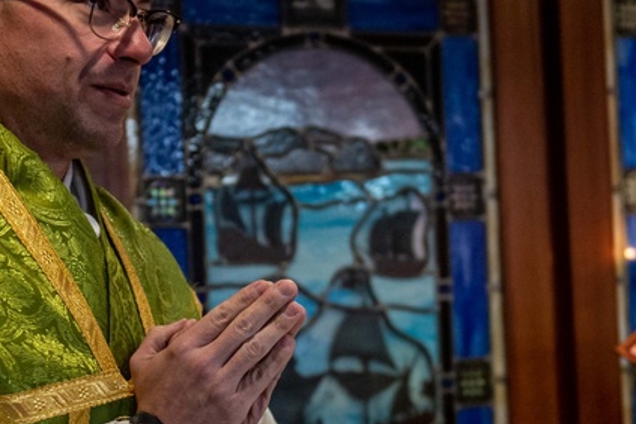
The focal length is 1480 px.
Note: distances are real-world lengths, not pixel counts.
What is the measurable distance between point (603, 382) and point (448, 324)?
1.69ft

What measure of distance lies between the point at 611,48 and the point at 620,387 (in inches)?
38.8

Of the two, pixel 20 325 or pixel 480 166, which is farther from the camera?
pixel 480 166

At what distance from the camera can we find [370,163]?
13.2 ft

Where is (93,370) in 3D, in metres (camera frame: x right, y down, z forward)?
(-0.27, 0.19, 1.79)

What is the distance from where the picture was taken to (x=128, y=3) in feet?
6.17

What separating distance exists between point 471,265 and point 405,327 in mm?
273

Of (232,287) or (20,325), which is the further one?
(232,287)

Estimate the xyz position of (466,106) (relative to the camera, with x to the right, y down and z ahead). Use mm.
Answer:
(416, -296, 4168)

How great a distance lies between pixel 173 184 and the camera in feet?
12.4

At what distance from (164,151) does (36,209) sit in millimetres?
1931

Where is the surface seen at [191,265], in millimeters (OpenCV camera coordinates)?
(-324, 137, 3778)

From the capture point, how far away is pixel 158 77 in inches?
149

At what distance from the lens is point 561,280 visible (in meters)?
4.27

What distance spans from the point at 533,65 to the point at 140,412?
280 cm

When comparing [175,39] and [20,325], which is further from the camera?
[175,39]

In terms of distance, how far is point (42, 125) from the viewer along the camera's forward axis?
74.5 inches

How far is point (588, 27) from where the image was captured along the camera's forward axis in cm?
432

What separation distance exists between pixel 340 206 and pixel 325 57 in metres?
0.40

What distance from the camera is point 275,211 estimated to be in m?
3.89

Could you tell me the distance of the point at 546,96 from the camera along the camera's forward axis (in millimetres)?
4320
